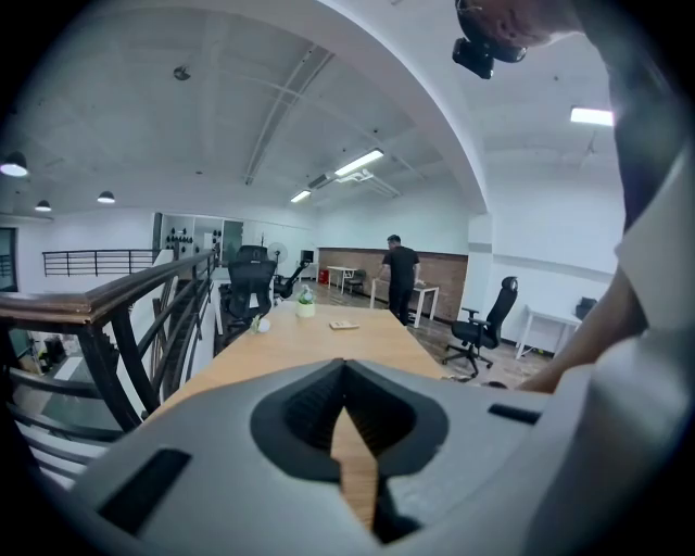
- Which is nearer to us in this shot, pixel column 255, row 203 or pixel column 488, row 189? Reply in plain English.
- The nearer one is pixel column 488, row 189.
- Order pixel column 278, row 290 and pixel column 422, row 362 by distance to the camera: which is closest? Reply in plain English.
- Closer: pixel column 422, row 362
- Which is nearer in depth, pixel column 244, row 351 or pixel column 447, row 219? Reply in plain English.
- Closer: pixel column 244, row 351
